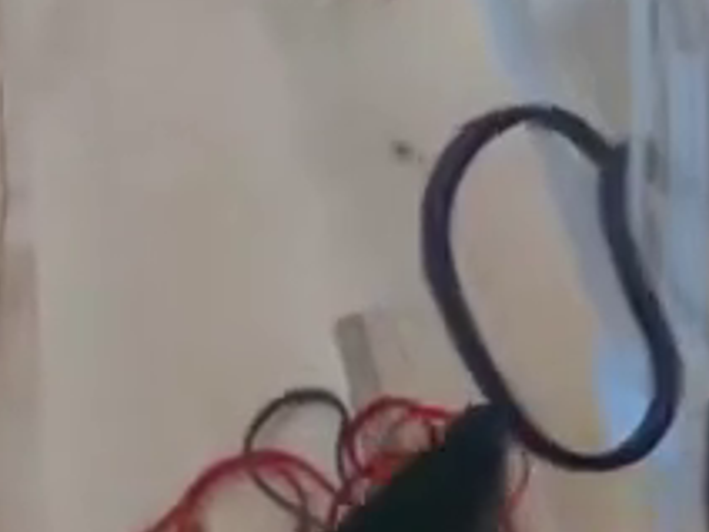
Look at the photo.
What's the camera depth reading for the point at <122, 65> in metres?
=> Approx. 0.427 meters
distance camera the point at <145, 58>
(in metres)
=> Approx. 0.426 meters
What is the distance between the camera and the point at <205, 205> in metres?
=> Approx. 0.376 meters
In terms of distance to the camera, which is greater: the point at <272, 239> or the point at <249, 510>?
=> The point at <272, 239>
